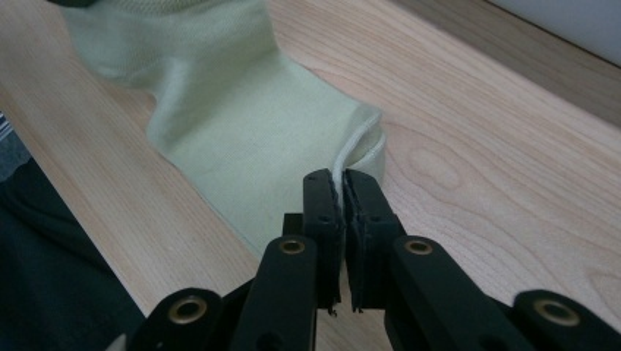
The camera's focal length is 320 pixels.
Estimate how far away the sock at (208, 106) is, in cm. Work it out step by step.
True size ≈ 7.9 cm
Edge pixels: (159, 151), (276, 45)
Size in pixels = √((276 − 159)² + (151 − 45)²) = 158 px
Depth = focal length × true size ÷ size in pixels = 320 × 7.9 ÷ 158 = 16.0 cm
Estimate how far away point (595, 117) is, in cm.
13.1
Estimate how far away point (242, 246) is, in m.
0.133
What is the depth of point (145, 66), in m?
0.150
